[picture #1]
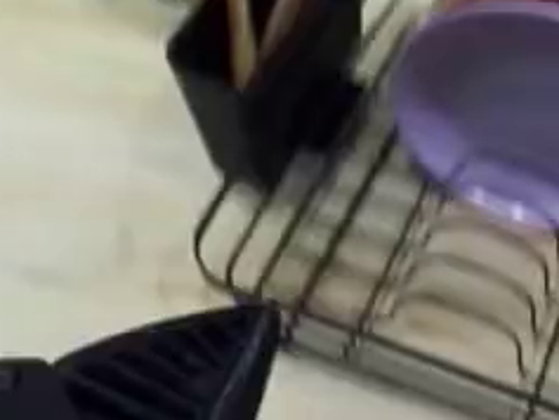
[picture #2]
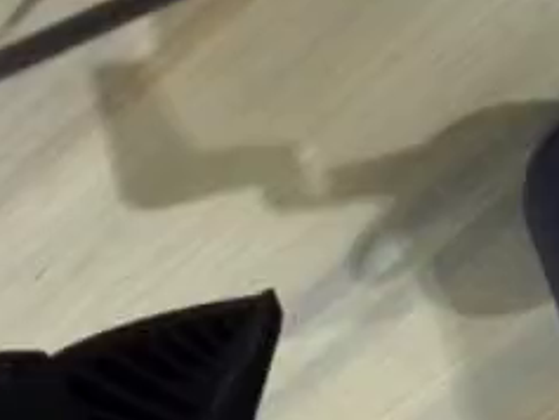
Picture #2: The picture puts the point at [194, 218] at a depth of 27 cm.
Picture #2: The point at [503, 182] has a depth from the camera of 27 cm.
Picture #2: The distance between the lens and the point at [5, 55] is 24 cm.
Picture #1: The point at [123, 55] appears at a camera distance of 66 cm.
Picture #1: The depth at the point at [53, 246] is 57 cm.
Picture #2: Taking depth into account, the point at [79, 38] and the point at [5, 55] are 2 cm apart.
